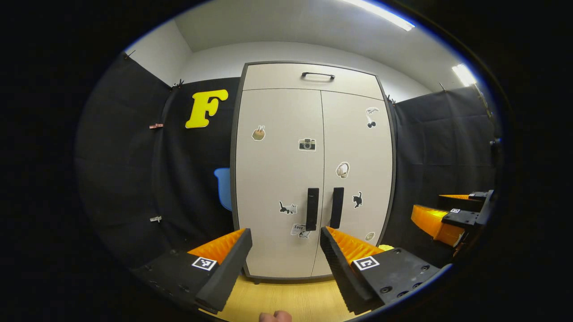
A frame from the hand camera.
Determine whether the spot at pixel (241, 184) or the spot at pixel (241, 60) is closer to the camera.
the spot at pixel (241, 184)
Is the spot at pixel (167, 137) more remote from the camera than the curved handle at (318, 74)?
yes
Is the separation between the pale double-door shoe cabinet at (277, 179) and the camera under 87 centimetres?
yes
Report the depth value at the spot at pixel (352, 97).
41.3 centimetres
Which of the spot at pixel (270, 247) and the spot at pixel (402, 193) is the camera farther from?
the spot at pixel (402, 193)
